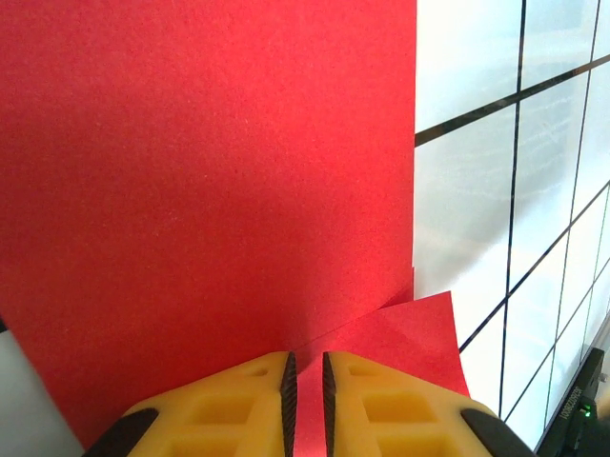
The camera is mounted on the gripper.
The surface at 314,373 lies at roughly 10.2 centimeters from the camera.
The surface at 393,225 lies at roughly 11.2 centimeters from the camera.
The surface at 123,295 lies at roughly 6.4 centimeters from the camera.
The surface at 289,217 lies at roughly 8.5 centimeters from the camera.
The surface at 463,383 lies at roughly 12.4 centimeters from the camera.
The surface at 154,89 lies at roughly 6.0 centimeters from the camera.
